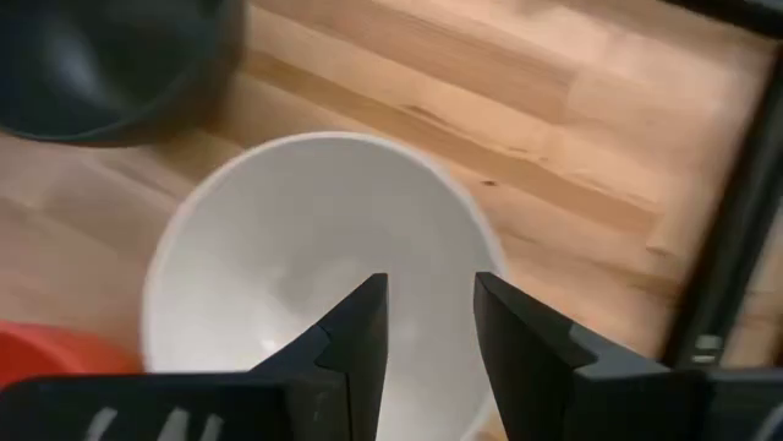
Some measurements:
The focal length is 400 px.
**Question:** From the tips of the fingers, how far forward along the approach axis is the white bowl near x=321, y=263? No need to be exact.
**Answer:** 111 mm.

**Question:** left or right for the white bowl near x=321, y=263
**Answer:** Left.

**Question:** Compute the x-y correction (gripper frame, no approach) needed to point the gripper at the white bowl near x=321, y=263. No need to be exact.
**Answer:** Left by 56 mm, down by 47 mm.

